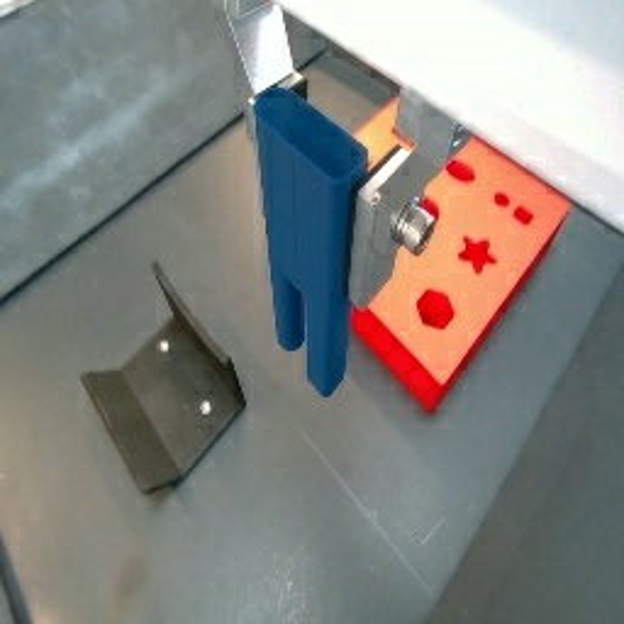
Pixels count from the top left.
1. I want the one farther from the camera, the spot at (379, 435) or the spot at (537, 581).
The spot at (379, 435)
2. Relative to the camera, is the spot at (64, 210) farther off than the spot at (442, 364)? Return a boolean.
True
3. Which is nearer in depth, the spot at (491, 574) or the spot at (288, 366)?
The spot at (491, 574)
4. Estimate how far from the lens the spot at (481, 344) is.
387 millimetres
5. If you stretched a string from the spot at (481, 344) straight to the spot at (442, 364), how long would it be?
82 millimetres
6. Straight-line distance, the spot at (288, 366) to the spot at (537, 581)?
244 millimetres
